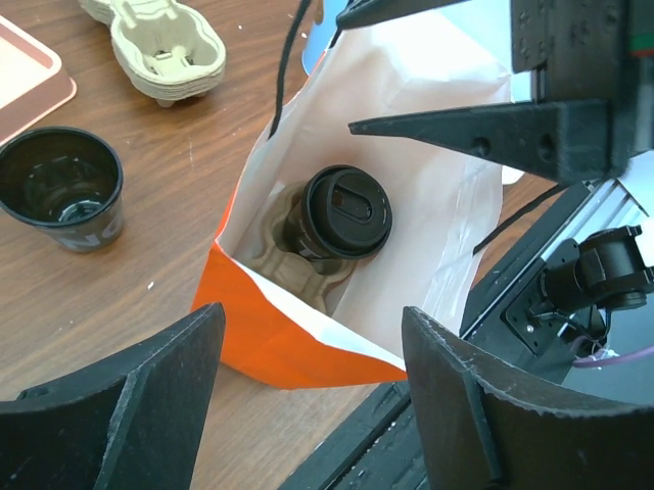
> how much left or right till im lined up with the orange paper bag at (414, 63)
I need it in centimetres. Roughly is fine. Just the number. Count right as positive.
7
> Give the depth of the orange paper bag relative to the camera. I need it in centimetres. Roughly is fine. Just the number.
28
